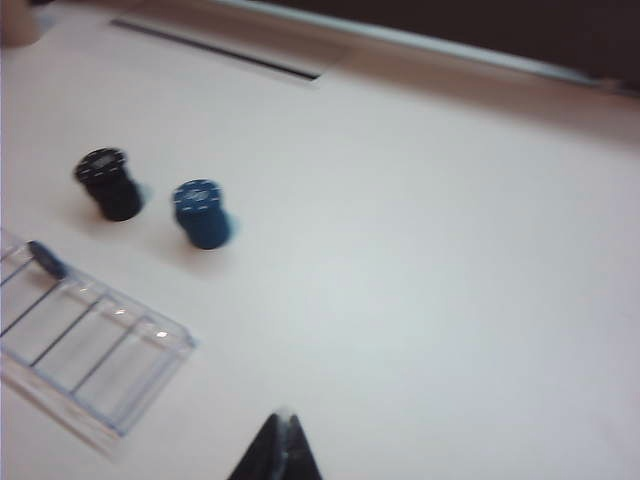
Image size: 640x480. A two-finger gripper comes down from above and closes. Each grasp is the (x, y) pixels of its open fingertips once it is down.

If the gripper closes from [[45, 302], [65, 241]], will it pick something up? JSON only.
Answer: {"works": true}

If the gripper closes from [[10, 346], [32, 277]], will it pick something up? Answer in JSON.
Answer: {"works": false, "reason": "misses"}

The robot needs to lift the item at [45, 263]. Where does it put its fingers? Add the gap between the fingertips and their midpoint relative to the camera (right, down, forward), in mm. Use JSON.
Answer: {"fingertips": [[39, 283], [68, 256]], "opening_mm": 30, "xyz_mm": [-221, 25, 372]}

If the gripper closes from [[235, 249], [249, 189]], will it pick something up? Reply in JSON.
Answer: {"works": false, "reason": "slips"}

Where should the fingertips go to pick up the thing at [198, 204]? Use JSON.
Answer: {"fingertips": [[166, 234], [239, 211]]}

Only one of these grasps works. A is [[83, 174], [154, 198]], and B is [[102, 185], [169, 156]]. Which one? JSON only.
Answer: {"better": "A", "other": "finger_hits_object"}

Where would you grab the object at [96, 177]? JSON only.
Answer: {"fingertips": [[75, 204], [148, 175]]}

